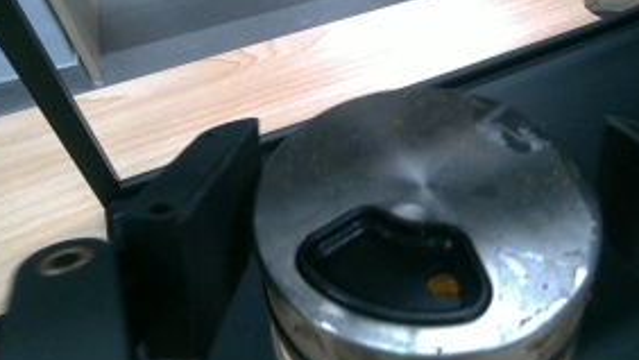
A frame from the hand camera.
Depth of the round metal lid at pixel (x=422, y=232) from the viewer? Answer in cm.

roughly 7.3 centimetres

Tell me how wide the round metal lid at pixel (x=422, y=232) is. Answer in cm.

roughly 5.2 centimetres

